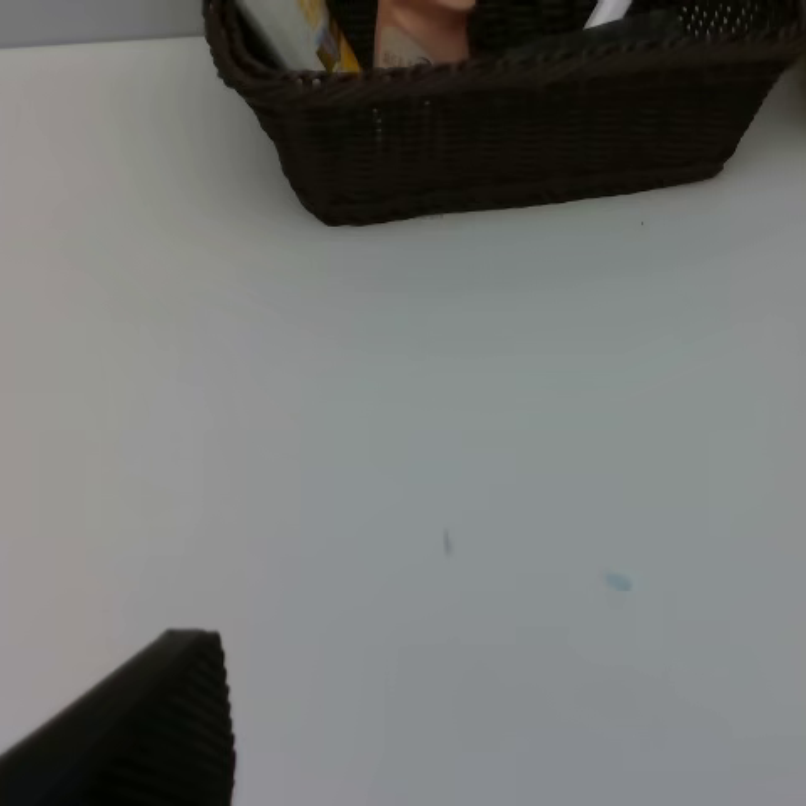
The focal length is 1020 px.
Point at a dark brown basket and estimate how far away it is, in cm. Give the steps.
Location: (499, 130)
Edges: (254, 112), (756, 112)
Size in pixels = 756 - 254 = 502 px
Physical size: about 20.0 cm
Distance from the camera = focal length * physical size / size in pixels = 1020 * 20.0 / 502 = 40.6 cm
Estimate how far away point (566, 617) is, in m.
0.320
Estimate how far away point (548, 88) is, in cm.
37.7
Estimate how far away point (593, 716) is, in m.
0.300
